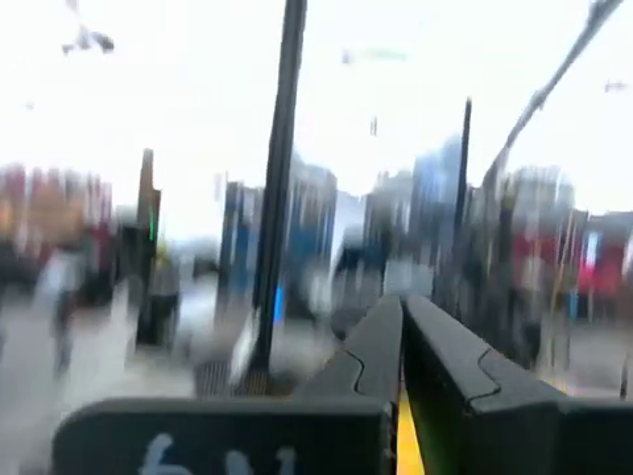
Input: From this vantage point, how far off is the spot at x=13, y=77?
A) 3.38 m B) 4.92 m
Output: A)
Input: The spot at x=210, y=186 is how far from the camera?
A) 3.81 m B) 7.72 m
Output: A)
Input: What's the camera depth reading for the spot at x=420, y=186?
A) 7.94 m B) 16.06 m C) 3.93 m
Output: C)
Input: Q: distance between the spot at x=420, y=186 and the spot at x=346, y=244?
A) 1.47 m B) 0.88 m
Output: B)
